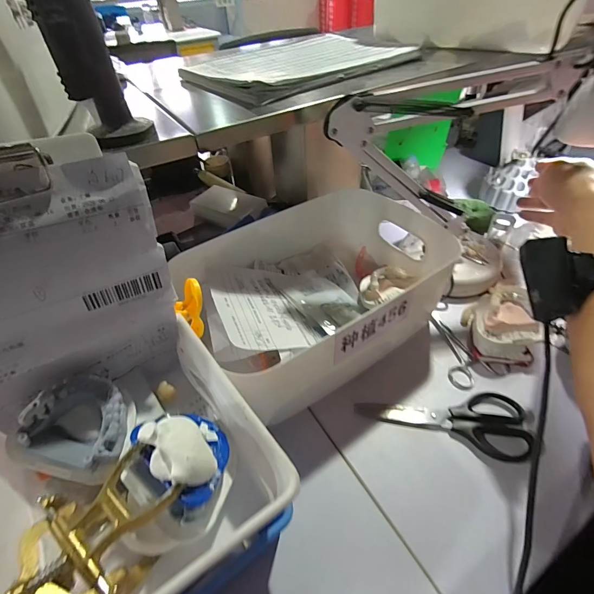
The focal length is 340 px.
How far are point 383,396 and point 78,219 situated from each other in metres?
0.32

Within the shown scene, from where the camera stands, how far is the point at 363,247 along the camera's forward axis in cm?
51.4

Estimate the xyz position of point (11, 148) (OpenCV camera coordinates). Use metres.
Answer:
(-0.155, -0.080, 0.184)

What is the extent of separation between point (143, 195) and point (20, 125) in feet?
0.39

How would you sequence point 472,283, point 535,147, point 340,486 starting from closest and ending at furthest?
point 340,486 < point 472,283 < point 535,147

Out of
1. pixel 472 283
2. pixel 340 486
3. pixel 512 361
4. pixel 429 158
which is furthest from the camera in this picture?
pixel 429 158

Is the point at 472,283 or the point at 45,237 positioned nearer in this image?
the point at 45,237

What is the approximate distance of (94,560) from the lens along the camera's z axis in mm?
174

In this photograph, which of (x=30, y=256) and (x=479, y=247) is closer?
(x=30, y=256)

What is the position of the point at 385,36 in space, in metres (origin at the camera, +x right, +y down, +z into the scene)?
(0.143, -0.422, 0.549)

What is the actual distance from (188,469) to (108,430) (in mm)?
76

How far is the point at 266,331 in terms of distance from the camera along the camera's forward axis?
0.35 metres

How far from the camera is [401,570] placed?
268 millimetres

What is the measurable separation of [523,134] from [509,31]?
28.4 cm

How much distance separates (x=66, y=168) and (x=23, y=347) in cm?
11.7

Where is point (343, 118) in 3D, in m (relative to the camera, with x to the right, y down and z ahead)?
(0.048, -0.181, 0.345)

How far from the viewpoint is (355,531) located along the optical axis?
287 mm

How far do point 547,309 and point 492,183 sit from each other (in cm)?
41.7

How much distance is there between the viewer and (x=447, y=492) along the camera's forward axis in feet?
1.00

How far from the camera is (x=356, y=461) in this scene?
327mm

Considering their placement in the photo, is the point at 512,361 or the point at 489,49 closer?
the point at 512,361

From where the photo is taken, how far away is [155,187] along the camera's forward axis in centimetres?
65.3

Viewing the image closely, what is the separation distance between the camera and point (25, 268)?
7.71 inches
